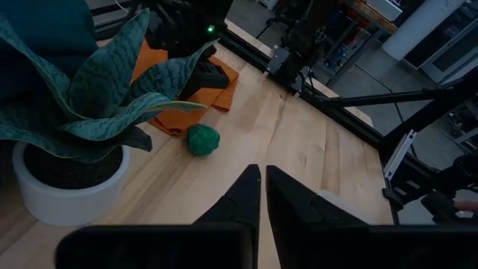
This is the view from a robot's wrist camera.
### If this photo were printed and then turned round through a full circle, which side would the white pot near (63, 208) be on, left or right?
left

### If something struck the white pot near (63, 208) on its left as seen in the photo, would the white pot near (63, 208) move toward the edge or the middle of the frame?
the middle

